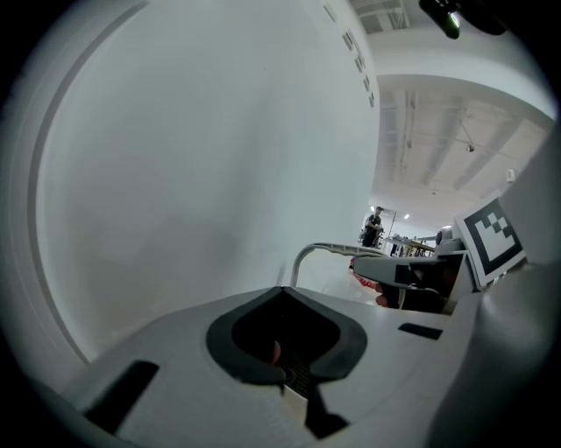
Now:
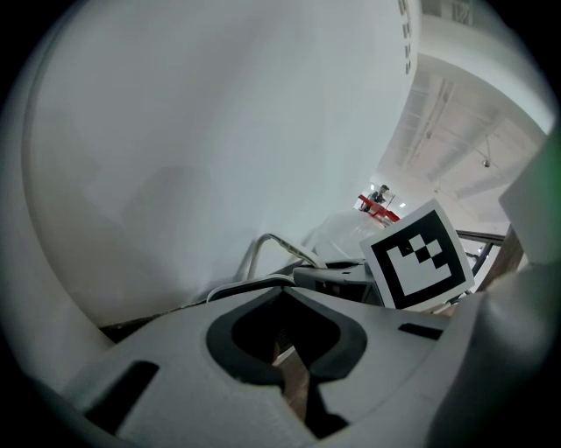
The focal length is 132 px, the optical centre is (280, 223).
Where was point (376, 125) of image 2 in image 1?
[353, 184]
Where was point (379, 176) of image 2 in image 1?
[376, 197]
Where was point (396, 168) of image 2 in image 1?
[389, 185]
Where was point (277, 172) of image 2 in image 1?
hidden
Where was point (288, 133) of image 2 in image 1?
[256, 277]
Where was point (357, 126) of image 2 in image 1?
[331, 208]
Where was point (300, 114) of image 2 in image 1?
[261, 259]
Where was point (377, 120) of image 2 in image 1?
[353, 180]
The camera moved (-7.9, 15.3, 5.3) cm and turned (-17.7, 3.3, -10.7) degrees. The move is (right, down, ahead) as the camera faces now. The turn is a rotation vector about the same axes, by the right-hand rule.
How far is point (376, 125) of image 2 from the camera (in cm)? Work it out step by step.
Match in image 1: (353, 184)
Lens distortion: too large to triangulate
Estimated depth ≈ 39.5 cm
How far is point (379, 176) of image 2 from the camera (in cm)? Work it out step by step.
Match in image 1: (376, 197)
Lens distortion: too large to triangulate
Estimated depth ≈ 473.3 cm
